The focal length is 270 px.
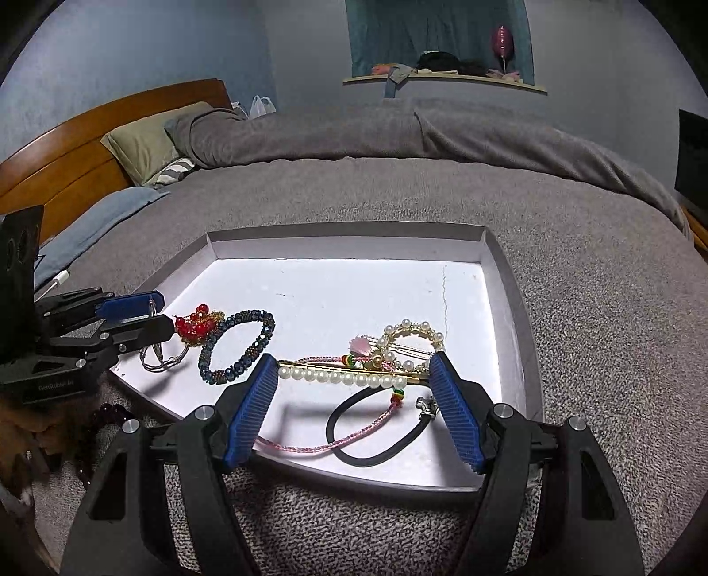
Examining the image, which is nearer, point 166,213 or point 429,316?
point 429,316

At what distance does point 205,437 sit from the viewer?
0.063 meters

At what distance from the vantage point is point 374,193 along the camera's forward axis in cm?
39.2

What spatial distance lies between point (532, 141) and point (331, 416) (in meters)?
0.654

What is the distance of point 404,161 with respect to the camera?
55.2cm

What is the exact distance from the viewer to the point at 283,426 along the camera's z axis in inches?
4.97

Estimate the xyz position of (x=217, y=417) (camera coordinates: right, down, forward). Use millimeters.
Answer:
(-41, 39, 71)

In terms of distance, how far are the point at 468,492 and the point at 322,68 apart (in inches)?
99.60

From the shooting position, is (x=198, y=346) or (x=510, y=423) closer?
(x=510, y=423)

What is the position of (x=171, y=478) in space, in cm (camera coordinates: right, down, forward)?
(-9.7, 10.2, 9.7)

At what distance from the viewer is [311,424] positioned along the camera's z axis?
12.6 centimetres

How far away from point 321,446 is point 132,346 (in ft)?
0.409

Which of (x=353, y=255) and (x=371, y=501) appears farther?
(x=353, y=255)

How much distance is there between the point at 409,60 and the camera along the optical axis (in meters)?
1.770

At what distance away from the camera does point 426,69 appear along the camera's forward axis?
1.522m

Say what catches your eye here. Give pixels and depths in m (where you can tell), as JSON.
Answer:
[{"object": "headboard", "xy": [89, 146]}, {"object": "tray", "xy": [509, 275], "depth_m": 0.150}, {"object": "pearl hair clip", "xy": [345, 377], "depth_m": 0.119}, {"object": "black hair tie", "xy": [376, 443]}, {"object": "bed cover", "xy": [598, 337]}]

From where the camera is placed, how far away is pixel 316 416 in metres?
0.129

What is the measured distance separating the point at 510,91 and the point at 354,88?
1240 millimetres
